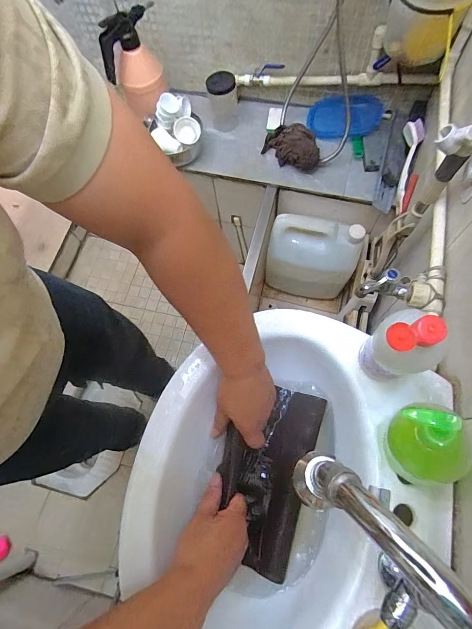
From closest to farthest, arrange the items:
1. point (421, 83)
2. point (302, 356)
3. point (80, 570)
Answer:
point (302, 356)
point (421, 83)
point (80, 570)

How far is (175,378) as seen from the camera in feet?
1.53

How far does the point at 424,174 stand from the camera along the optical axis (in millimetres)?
749

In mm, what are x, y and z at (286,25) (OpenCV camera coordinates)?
(124, -698, 790)

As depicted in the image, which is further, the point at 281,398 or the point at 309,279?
the point at 309,279

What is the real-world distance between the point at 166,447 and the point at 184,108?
849 millimetres

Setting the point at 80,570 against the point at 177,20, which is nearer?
the point at 177,20

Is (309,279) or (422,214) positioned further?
(309,279)

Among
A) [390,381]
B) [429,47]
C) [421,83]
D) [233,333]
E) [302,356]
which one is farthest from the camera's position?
[421,83]

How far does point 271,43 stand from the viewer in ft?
2.75

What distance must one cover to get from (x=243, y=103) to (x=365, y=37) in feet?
1.21

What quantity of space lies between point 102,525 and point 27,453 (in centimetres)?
60.1

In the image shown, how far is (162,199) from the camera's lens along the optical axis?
10.54 inches

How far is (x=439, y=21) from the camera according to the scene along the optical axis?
0.60 m

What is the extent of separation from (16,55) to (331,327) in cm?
42.6

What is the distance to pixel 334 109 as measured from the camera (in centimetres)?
89.8

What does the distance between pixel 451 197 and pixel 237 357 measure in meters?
0.46

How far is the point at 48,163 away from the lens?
0.690ft

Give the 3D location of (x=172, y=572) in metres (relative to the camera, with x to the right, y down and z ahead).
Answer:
(-0.069, 0.285, 0.345)

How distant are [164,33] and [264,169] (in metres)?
0.44

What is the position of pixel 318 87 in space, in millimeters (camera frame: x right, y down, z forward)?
(227, -614, 878)

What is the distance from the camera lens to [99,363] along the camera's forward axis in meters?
0.75

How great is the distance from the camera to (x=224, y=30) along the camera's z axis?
0.83 metres
